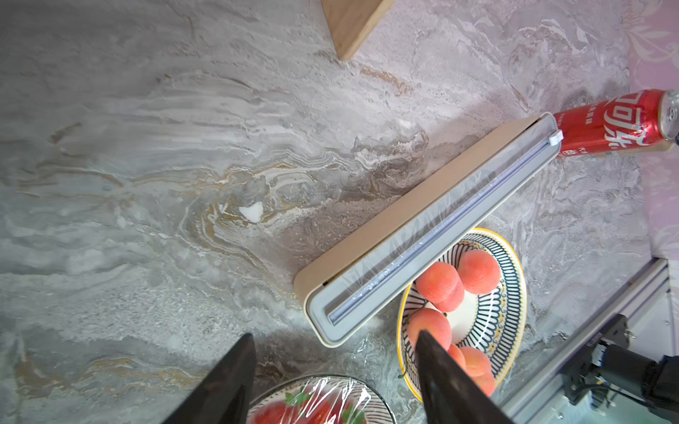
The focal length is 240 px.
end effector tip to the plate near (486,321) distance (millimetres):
339
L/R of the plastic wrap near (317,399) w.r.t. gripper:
left
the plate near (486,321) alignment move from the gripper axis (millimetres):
213 to the right and 200 down
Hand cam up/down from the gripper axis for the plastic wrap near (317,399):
down
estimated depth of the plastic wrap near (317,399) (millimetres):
224
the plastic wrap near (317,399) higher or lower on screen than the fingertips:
lower
